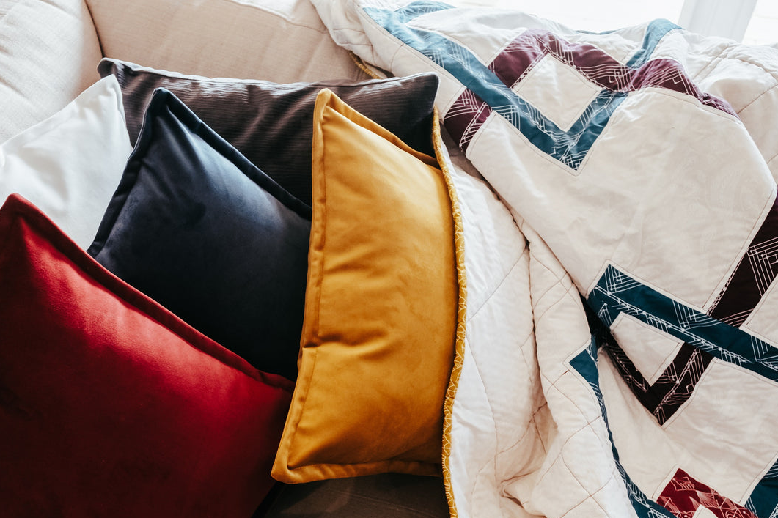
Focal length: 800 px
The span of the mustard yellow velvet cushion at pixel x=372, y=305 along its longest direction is 43cm.
